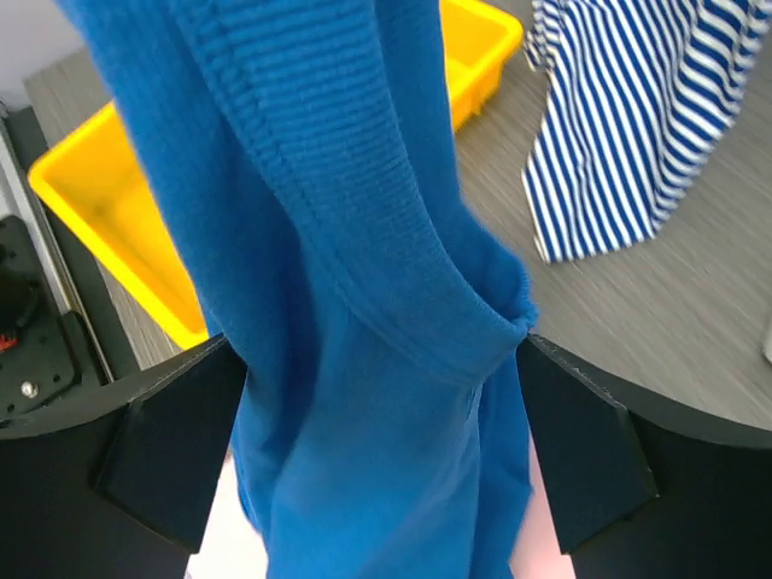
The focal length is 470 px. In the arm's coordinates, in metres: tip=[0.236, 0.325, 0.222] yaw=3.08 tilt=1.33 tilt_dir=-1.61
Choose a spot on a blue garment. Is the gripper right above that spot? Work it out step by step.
Blue garment: pixel (287, 121)
Spot straight below the gripper: (379, 346)
Error right in the image ~ -0.002 m
Error up in the image ~ 0.007 m
Image right, in the arm's axes = (cos(yaw), sin(yaw)) = (cos(3.08), sin(3.08)) = (-0.998, 0.062)
Image up, in the arm's axes = (-sin(yaw), cos(yaw)) = (-0.062, -0.998)
Move = error right * image right + error up * image up = -0.002 * (-0.998, 0.062) + 0.007 * (-0.062, -0.998) = (0.002, -0.007) m
Goal = tip + move = (0.236, 0.325) + (0.002, -0.007) = (0.238, 0.318) m
Length of the move = sqrt(0.002**2 + (-0.007)**2) = 0.007 m
Lined up (within 0.02 m)? 0.007 < 0.02, so yes
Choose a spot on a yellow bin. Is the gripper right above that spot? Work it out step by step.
Yellow bin: pixel (89, 180)
Spot straight below the gripper: (379, 346)
Error right in the image ~ -0.288 m
Error up in the image ~ 0.224 m
Image right, in the arm's axes = (cos(yaw), sin(yaw)) = (cos(3.08), sin(3.08)) = (-0.998, 0.062)
Image up, in the arm's axes = (-sin(yaw), cos(yaw)) = (-0.062, -0.998)
Move = error right * image right + error up * image up = -0.288 * (-0.998, 0.062) + 0.224 * (-0.062, -0.998) = (0.274, -0.241) m
Goal = tip + move = (0.236, 0.325) + (0.274, -0.241) = (0.510, 0.084) m
Length of the move = sqrt(0.274**2 + (-0.241)**2) = 0.365 m
Lined up (within 0.02 m)? 0.365 >= 0.02, so no
